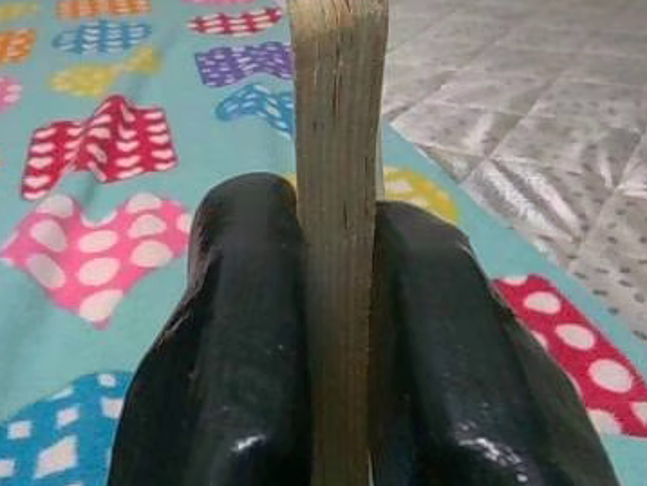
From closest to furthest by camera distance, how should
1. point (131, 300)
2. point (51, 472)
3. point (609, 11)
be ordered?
1. point (51, 472)
2. point (131, 300)
3. point (609, 11)

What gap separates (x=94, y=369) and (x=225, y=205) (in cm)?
28.6

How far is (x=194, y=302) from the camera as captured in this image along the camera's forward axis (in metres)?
0.078

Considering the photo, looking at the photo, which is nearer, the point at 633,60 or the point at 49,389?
the point at 49,389

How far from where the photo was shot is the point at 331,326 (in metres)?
0.088

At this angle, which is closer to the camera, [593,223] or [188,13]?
[593,223]

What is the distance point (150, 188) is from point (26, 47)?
16.40 inches

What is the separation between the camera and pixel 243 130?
23.51 inches

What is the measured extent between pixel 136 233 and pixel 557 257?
0.839ft

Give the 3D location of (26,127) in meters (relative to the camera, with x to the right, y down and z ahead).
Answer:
(-0.259, -0.100, 0.617)

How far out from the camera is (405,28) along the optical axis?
2.879 feet

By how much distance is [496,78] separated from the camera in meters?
0.715

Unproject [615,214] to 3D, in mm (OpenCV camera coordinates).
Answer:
(188, -20, 488)

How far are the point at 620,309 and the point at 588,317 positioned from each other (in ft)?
0.072

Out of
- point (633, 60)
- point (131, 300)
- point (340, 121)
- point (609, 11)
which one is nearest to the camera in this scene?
point (340, 121)

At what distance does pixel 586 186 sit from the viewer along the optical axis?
520 mm

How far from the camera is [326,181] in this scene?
3.40 inches

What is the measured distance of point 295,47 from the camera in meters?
0.084

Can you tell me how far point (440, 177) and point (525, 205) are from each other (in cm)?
6.2

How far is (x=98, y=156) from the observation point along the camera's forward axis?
0.543 meters

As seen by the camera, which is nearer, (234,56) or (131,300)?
(131,300)

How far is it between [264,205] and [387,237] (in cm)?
1.6

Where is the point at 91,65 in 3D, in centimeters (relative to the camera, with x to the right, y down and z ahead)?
(-25.0, -19.0, 76.2)
